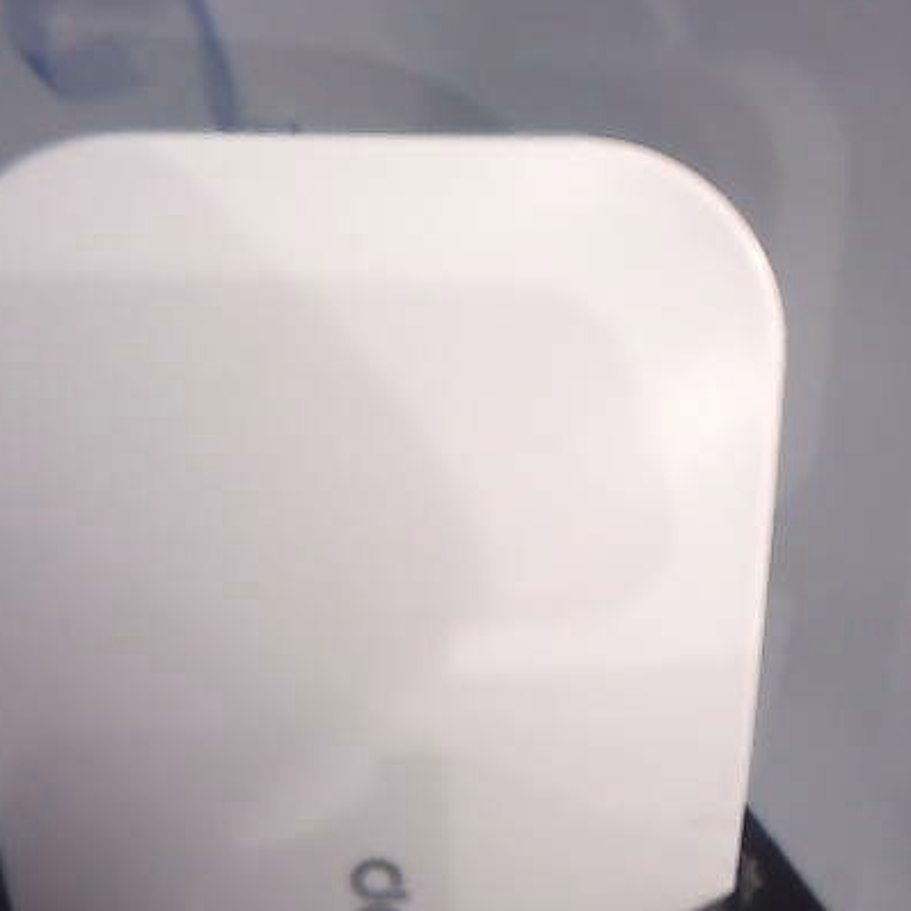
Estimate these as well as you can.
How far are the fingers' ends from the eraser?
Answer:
0.031 m
